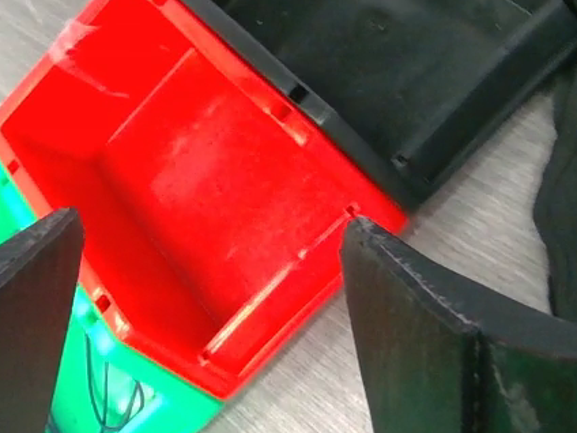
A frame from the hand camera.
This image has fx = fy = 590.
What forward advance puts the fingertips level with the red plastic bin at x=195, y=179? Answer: approximately 12.6 cm
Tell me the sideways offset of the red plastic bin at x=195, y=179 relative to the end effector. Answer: left: 1.1 cm
